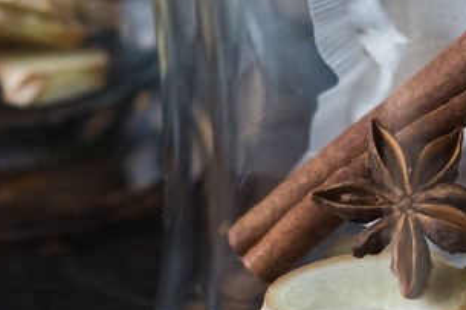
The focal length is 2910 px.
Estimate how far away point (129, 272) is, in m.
0.417
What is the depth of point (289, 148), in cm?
39.8
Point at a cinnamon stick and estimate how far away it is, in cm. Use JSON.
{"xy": [431, 100], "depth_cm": 37.9}
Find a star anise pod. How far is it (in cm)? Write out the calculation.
Location: (408, 205)
Edge pixels: (368, 125), (448, 254)
Span in pixels = sqrt((448 - 368)^2 + (254 - 125)^2) = 152 px
True span: about 1.9 cm
Depth = focal length * true span / span in pixels = 2910 * 1.9 / 152 = 36.4 cm
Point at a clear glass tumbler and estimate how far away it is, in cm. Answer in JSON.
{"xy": [433, 55], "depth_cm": 38.7}
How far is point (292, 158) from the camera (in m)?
0.398
